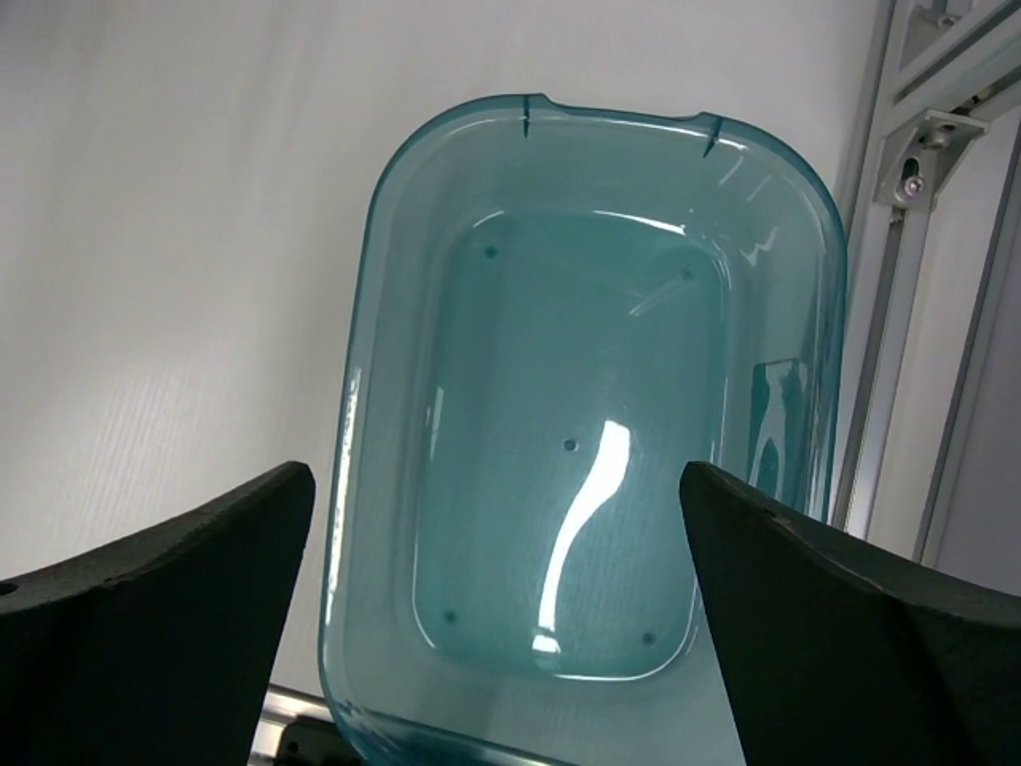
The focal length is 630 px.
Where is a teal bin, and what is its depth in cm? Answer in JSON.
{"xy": [600, 304], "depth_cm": 40.5}
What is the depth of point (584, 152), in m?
0.345
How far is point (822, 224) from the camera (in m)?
0.323
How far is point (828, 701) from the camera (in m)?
0.084
